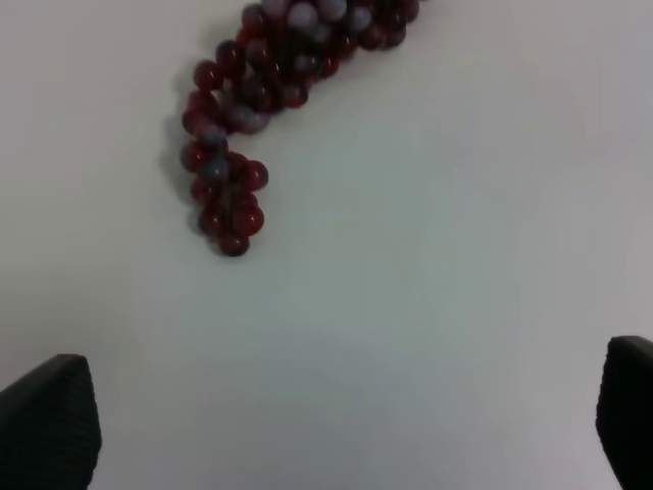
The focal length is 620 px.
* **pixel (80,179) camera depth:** 38 centimetres
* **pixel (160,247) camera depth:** 37 centimetres
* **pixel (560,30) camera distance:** 42 centimetres
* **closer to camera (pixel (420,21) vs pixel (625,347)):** pixel (625,347)
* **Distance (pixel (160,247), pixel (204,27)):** 15 centimetres
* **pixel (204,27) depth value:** 41 centimetres
